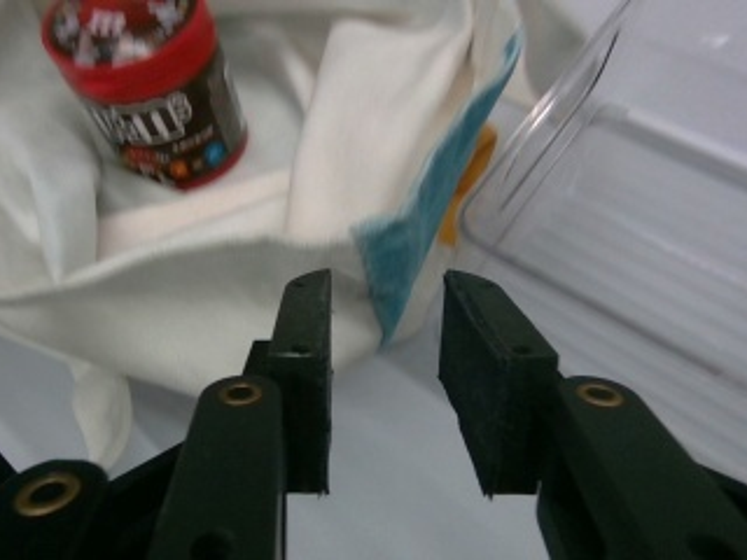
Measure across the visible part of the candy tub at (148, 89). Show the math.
Actual size ≈ 5.8 cm
Edge pixels: (85, 107), (225, 64)
Size in pixels = √((225 − 85)² + (107 − 64)²) = 146 px
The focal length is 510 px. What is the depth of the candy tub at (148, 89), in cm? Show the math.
Depth = focal length × actual size ÷ size in pixels = 510 × 5.8 ÷ 146 = 20.3 cm
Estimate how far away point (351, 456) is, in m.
0.183
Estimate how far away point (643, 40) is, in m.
0.269
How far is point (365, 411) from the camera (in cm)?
19.0
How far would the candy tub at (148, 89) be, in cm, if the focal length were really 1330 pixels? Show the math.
Depth = focal length × actual size ÷ size in pixels = 1330 × 5.8 ÷ 146 = 52.8 cm
